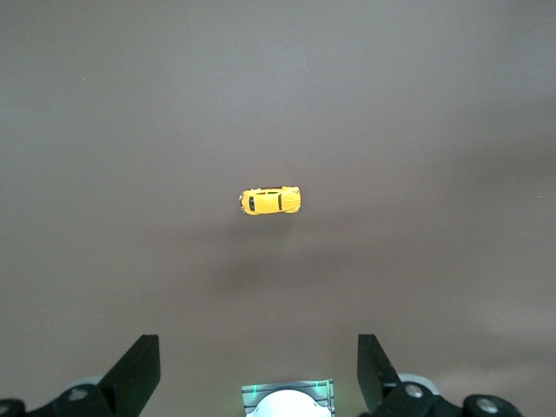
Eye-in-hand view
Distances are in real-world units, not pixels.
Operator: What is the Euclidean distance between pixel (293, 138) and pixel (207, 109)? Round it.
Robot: 0.16 meters
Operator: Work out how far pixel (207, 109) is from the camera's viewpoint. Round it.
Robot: 0.59 meters
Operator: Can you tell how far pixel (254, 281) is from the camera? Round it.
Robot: 0.66 meters
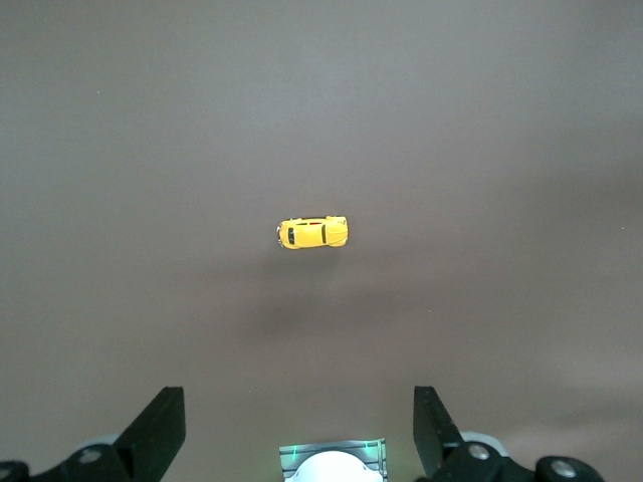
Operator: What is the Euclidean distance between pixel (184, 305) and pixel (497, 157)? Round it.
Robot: 0.56 meters
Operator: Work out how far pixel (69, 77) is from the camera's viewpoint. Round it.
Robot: 0.57 meters
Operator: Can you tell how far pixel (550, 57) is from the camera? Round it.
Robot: 0.57 meters
